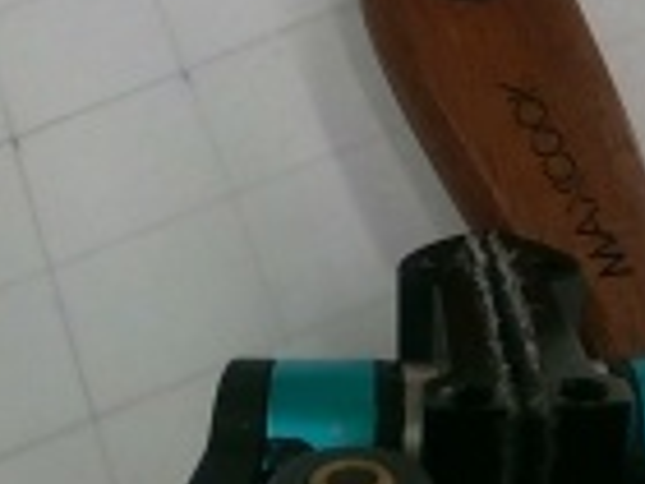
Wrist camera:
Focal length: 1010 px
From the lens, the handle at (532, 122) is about 4.0 inches away.
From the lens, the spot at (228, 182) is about 4.9 inches away.
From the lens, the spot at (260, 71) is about 5.1 inches away.
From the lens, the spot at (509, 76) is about 4.0 inches away.
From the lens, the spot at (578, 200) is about 3.7 inches away.
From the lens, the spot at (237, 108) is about 5.0 inches away.
